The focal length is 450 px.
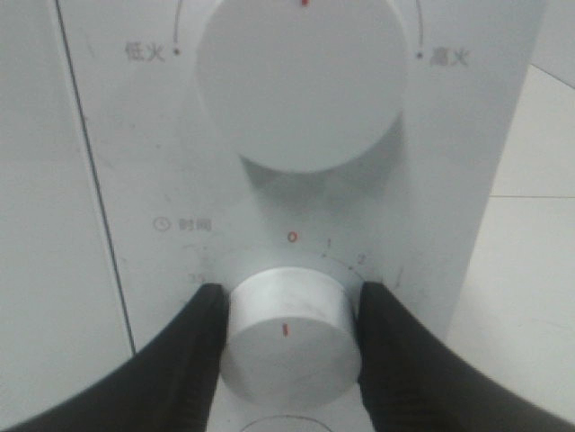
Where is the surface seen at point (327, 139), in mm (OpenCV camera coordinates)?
(7, -11, 82)

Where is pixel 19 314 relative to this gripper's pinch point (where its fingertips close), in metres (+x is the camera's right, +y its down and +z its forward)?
(-0.074, 0.001, 0.005)

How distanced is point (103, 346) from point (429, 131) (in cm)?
10.7

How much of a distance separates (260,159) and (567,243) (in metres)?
0.35

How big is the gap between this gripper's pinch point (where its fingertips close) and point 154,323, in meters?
0.04

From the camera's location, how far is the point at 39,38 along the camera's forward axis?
89mm

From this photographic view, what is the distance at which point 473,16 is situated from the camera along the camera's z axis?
0.09 metres

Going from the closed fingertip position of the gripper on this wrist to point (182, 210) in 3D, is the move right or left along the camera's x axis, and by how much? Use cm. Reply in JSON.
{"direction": "left", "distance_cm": 2.6}

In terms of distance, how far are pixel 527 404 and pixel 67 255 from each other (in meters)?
0.10

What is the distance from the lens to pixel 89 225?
0.364 ft

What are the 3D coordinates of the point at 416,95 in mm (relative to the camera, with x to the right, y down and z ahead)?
(27, -21, 94)

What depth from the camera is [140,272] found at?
0.12 m

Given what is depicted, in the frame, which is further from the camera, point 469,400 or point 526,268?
point 526,268

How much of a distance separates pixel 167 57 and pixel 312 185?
0.04 meters

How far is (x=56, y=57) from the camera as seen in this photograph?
91mm

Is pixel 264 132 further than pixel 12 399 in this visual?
No

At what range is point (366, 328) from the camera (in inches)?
4.17

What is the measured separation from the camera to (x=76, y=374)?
13.7 cm

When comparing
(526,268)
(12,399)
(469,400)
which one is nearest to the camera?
(469,400)

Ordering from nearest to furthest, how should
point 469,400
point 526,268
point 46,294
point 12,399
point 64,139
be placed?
point 469,400, point 64,139, point 46,294, point 12,399, point 526,268

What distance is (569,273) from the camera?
0.32 m

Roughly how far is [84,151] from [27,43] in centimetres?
2.4

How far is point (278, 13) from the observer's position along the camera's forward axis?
0.07 metres

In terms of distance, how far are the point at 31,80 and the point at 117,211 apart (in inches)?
1.31

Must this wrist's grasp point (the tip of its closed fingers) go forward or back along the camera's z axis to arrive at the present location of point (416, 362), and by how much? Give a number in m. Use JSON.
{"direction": "back", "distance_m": 0.039}

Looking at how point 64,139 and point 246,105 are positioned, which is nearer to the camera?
point 246,105

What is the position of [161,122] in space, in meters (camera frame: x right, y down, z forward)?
(-0.027, -0.016, 0.098)
